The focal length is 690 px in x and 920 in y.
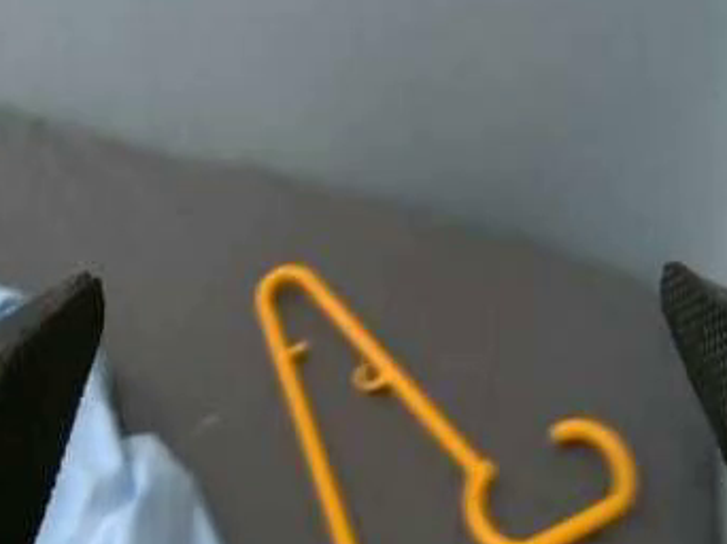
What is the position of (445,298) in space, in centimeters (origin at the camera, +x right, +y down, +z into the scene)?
(6.8, 1.7, 58.6)

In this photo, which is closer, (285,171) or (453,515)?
(453,515)

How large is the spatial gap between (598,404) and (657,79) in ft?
0.61

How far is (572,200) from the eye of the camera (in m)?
0.58

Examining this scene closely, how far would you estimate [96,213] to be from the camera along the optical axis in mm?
627

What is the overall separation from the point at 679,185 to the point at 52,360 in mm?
540

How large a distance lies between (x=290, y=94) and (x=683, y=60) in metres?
0.32

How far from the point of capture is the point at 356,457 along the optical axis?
0.48 meters

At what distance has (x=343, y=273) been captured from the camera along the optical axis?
59.3cm

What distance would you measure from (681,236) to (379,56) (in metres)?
0.27

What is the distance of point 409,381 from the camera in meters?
0.52

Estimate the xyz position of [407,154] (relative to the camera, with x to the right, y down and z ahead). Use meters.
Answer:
(0.037, -0.077, 0.614)

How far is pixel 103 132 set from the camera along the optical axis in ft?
2.32

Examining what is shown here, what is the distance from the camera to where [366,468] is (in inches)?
18.67

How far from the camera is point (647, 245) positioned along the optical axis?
22.79 inches

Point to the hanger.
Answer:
[441,498]

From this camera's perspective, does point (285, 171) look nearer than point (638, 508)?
No
